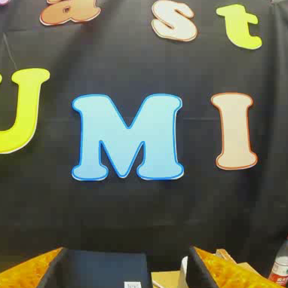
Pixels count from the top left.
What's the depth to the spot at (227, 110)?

Looks like 31.2 inches.

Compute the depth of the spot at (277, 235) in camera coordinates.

About 30.6 inches from the camera.

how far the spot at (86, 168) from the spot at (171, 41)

Around 22.8 inches, point to point.

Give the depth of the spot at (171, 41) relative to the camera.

Around 31.4 inches.

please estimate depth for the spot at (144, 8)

I'd estimate 31.3 inches.

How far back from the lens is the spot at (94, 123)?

It's roughly 28.3 inches from the lens.

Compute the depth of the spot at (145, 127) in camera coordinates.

Close to 29.2 inches.

